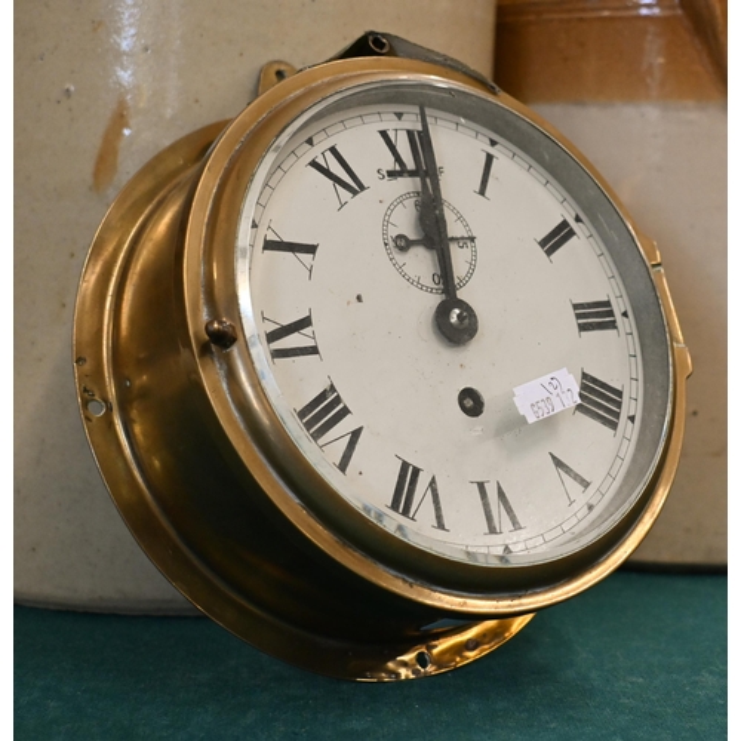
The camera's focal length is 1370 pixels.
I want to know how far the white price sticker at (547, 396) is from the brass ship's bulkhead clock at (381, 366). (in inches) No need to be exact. 3 inches
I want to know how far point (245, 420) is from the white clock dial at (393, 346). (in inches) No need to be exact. 3 inches
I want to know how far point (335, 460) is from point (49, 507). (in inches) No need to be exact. 6 inches
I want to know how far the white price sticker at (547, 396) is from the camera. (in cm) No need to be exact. 50 centimeters
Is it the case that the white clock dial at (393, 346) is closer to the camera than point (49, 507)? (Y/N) Y
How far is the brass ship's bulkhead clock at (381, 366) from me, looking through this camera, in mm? 472 millimeters
